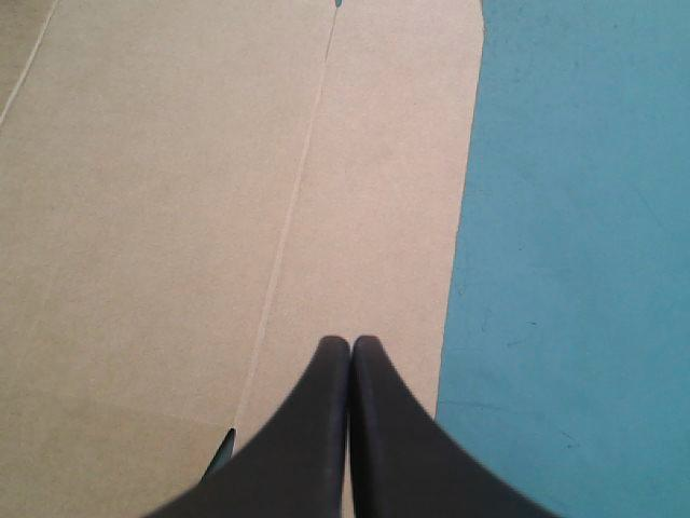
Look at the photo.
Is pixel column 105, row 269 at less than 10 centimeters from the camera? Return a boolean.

False

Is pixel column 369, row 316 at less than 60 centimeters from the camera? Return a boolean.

True

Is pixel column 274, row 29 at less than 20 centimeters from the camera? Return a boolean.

False

